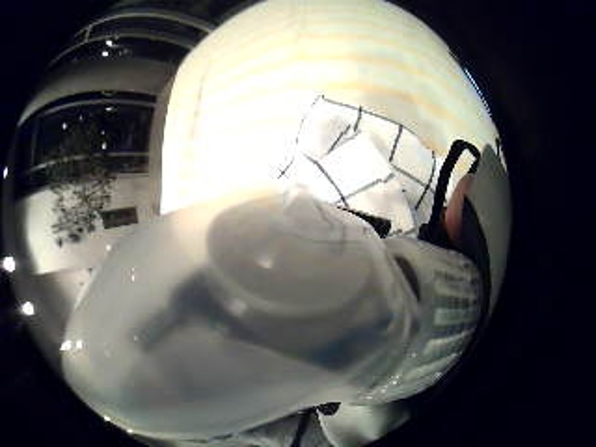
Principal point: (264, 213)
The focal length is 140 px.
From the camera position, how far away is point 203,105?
0.33 metres

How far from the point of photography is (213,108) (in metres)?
0.31
